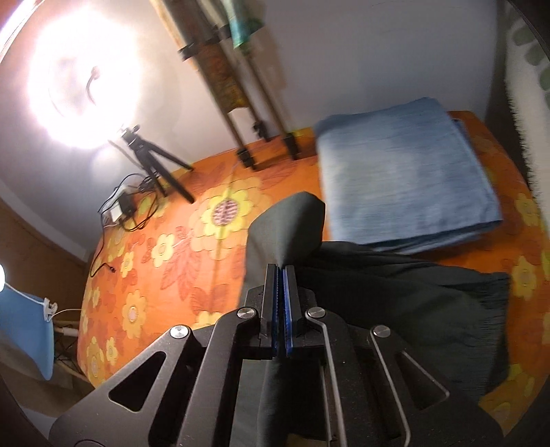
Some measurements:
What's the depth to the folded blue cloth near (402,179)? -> about 23.5 cm
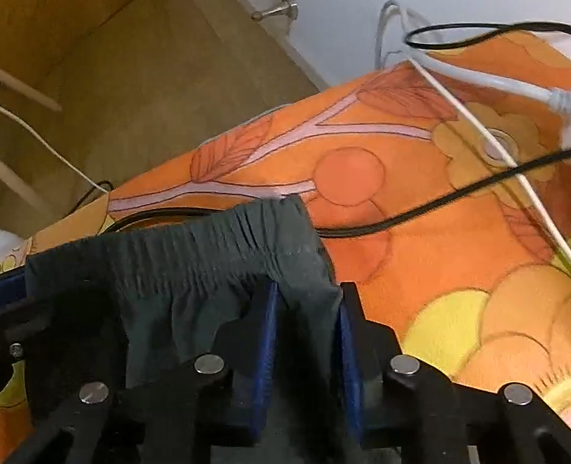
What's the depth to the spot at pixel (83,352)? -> about 12.1 cm
